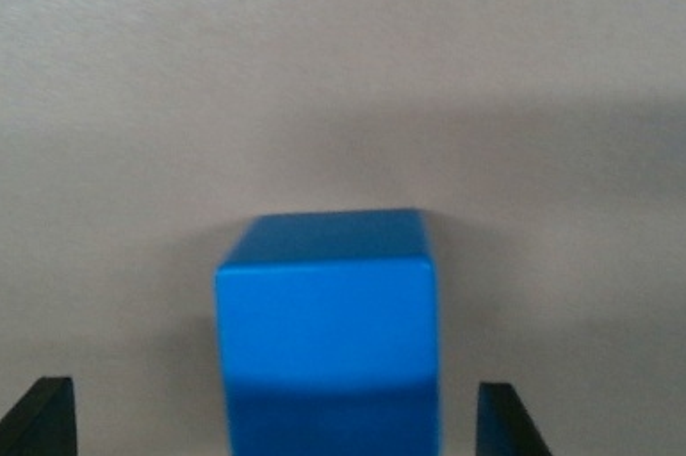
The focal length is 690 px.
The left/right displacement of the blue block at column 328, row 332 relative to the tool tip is 0.011 m right.
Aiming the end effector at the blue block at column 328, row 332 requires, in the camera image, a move up.
